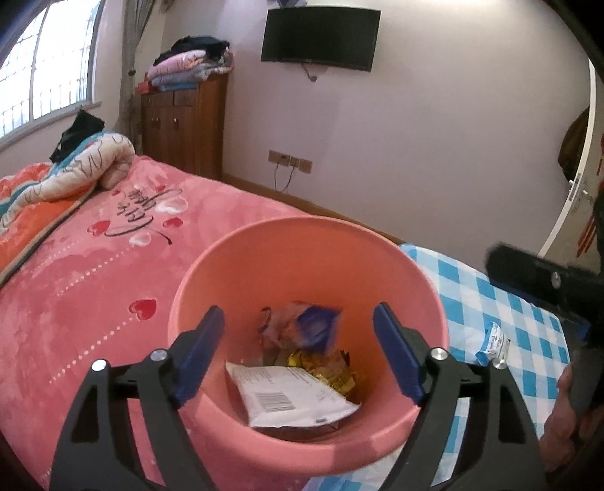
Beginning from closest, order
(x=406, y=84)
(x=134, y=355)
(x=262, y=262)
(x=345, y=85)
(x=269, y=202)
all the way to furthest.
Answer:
(x=262, y=262)
(x=134, y=355)
(x=269, y=202)
(x=406, y=84)
(x=345, y=85)

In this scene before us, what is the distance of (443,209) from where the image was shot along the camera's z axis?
1.238m

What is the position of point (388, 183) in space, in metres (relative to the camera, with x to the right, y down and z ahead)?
(0.563, -0.397, 1.339)

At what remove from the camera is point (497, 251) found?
7.9 cm

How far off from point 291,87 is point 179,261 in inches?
53.58

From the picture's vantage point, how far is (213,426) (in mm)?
88

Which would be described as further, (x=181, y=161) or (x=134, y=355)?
(x=181, y=161)

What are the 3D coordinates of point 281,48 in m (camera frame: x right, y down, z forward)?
(-0.104, -1.244, 1.056)

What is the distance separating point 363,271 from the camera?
242 millimetres

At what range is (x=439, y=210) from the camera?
1.253 metres

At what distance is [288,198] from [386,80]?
1101mm

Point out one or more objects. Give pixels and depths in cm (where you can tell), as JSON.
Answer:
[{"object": "blue checked cloth", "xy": [510, 314]}, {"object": "barcode", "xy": [287, 400], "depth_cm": 16.1}, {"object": "blue-white wrapper", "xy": [493, 342]}, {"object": "pink plastic bin", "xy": [242, 264], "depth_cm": 22.9}, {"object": "wooden cabinet", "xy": [185, 125], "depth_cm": 144.6}, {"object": "rolled quilt", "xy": [68, 178]}]

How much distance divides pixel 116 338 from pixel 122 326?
2.7 cm

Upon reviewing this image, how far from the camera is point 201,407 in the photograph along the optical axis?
0.095 metres

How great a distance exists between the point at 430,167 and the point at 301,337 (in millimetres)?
1317

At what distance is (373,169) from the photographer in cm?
133.7

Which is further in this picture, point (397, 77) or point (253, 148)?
point (253, 148)

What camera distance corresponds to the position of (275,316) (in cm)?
27.6
